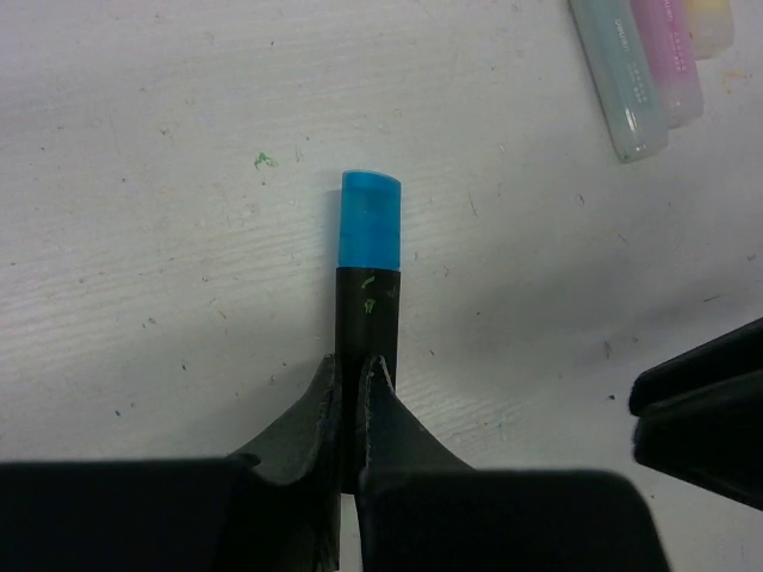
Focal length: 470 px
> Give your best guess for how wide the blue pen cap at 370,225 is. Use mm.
Somewhere near 20 mm.
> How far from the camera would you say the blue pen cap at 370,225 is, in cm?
Roughly 15 cm from the viewpoint.
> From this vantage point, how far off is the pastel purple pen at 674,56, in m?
I'd say 0.20 m.
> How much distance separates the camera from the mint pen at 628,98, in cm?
19 cm from the camera.
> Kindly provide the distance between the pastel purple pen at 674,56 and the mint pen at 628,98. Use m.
roughly 0.03 m
